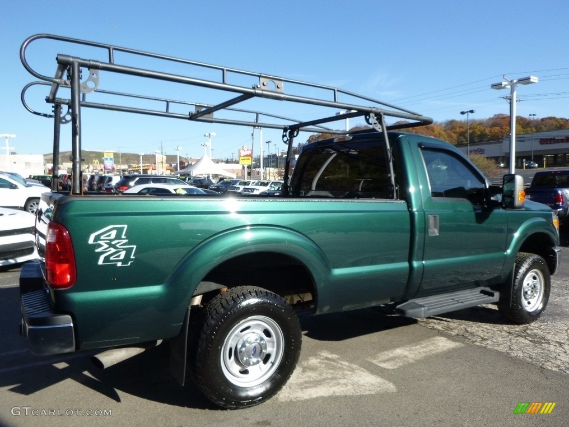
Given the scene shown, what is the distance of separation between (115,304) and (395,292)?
2364mm

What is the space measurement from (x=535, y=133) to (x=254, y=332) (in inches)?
2978

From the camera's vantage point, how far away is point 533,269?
5375 millimetres

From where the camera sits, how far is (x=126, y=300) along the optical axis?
2.91 m

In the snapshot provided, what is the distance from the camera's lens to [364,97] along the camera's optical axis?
4.43 m

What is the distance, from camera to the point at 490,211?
185 inches

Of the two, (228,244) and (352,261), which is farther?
(352,261)

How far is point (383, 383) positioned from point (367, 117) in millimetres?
2249

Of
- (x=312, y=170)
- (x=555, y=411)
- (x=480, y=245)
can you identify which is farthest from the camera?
(x=312, y=170)

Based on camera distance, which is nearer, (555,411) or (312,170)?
(555,411)

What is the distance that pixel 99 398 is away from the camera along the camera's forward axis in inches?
139

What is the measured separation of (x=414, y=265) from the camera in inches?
164

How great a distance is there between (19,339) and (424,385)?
12.7 feet

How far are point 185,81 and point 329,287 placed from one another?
6.03 feet

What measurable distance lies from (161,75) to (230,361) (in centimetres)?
200

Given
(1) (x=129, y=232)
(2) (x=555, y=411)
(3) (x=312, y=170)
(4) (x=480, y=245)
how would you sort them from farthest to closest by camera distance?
(3) (x=312, y=170)
(4) (x=480, y=245)
(2) (x=555, y=411)
(1) (x=129, y=232)

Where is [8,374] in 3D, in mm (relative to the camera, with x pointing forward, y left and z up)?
(3947, 2270, -1325)

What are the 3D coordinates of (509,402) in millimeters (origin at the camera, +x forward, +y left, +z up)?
(3527, -1658, -1390)

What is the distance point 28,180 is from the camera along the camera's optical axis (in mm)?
26687

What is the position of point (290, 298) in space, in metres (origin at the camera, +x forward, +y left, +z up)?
(4.04, -0.05, -0.71)

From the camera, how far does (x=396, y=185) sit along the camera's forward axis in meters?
4.30

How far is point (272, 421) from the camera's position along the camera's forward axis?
10.6 feet

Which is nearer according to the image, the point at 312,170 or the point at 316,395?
the point at 316,395
